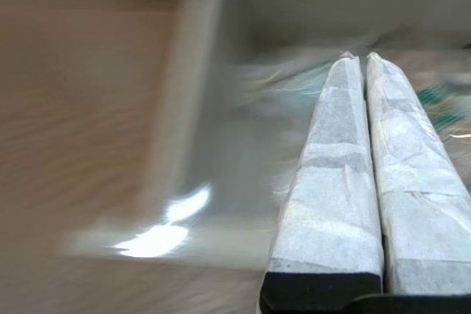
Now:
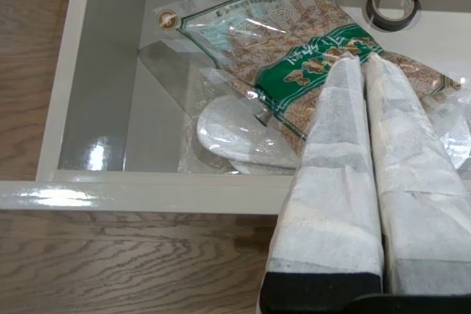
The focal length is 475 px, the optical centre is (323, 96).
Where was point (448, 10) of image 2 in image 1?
out of view
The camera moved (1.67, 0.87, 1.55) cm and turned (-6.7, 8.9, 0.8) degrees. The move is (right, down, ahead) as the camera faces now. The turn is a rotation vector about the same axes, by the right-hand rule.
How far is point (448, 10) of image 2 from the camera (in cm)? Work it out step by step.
In image 1: out of view, so can't triangulate
Depth by eye ≈ 62.3 cm
